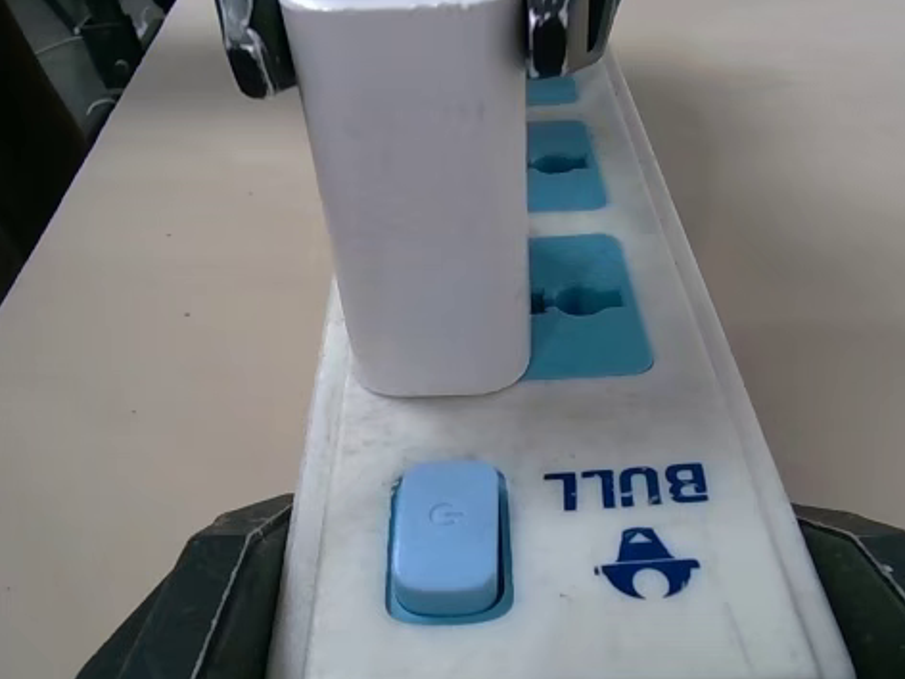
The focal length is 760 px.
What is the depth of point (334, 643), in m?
0.070
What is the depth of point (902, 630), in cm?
6.7
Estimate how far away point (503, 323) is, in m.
0.086
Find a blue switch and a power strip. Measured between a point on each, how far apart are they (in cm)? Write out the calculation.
Blue switch: at (451, 507), depth: about 7.6 cm
Power strip: at (664, 649), depth: about 6.9 cm
Difference in the image plane: about 2.3 cm
Depth difference = 7.6 - 6.9 = 0.7 cm
Distance = sqrt(difference in the image plane^2 + depth difference^2) = sqrt(2.3^2 + 0.7^2) = 2.4 cm
